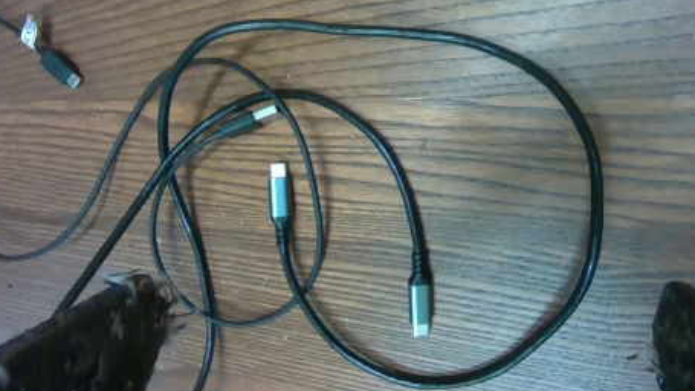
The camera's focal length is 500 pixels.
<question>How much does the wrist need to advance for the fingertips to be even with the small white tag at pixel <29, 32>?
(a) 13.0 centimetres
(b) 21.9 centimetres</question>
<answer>(b)</answer>
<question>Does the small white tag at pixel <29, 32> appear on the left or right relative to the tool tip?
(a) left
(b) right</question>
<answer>(a)</answer>
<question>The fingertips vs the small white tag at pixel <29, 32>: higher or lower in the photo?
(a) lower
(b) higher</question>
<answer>(a)</answer>
